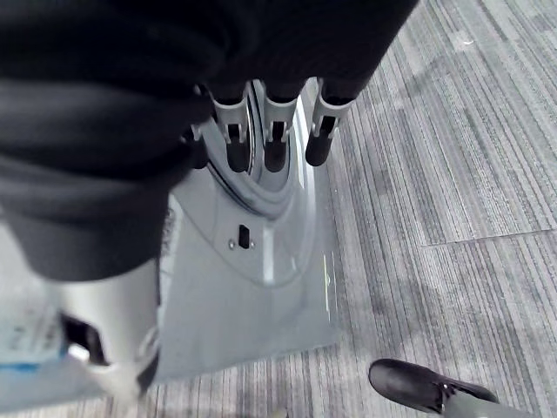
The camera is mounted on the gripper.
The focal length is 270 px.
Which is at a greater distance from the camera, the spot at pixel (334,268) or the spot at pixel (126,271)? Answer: The spot at pixel (334,268) is the more distant one.
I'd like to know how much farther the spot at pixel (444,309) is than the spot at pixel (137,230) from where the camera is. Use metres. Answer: 0.457 meters.
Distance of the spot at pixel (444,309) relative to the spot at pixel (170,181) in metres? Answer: Estimated: 0.607 meters.
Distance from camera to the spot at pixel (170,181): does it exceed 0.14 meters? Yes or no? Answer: no
